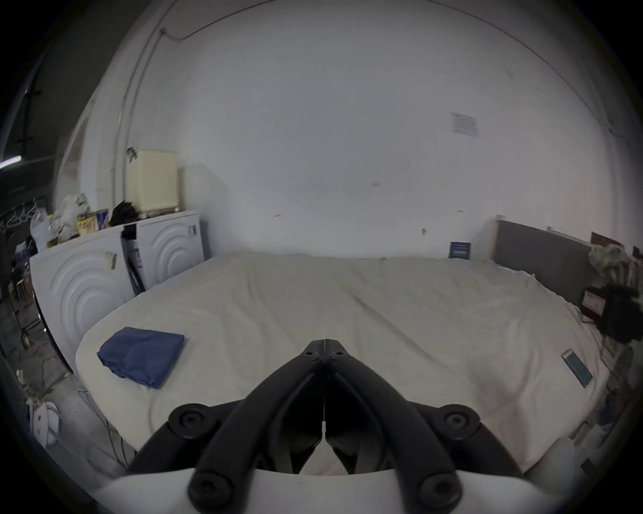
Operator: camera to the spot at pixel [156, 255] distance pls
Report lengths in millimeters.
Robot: Around 823 millimeters
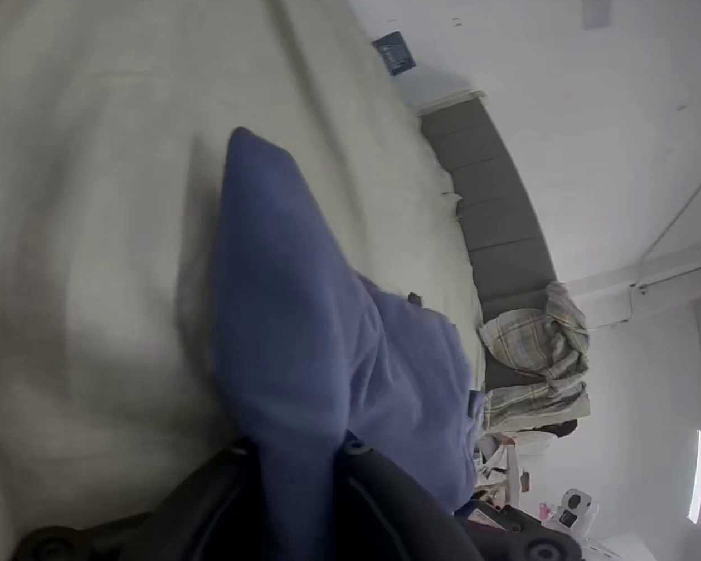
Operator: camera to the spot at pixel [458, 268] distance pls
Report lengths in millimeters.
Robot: Around 785 millimeters
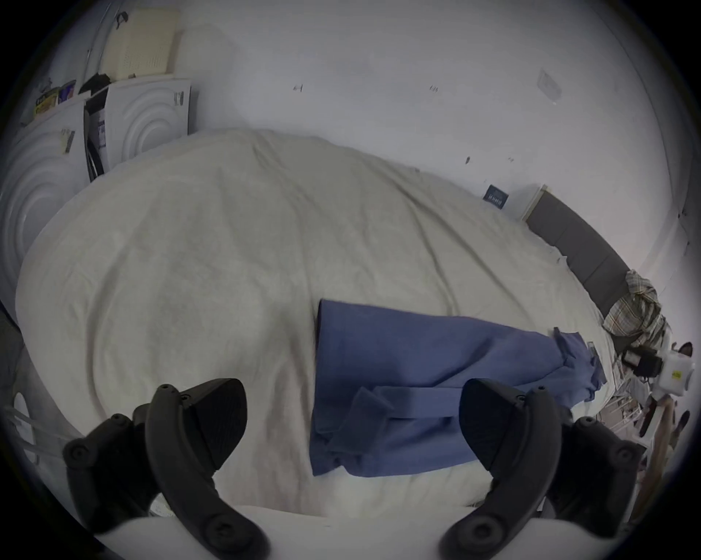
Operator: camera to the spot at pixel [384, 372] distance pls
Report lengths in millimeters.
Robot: Around 177 millimeters
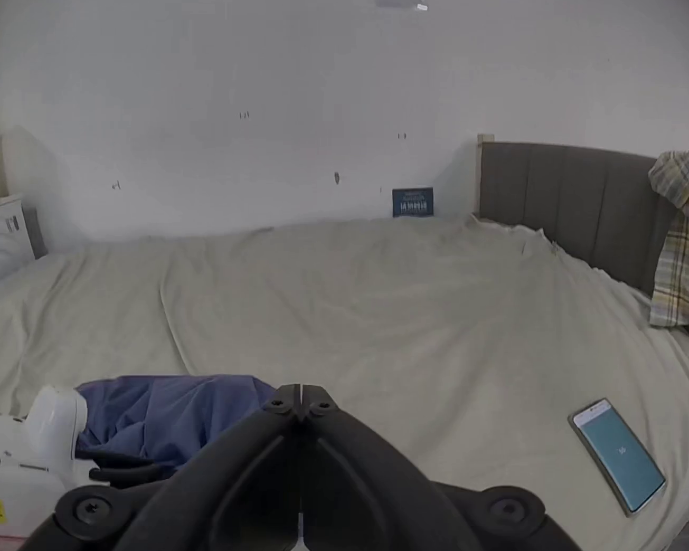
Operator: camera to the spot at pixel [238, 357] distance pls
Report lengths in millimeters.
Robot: Around 426 millimeters
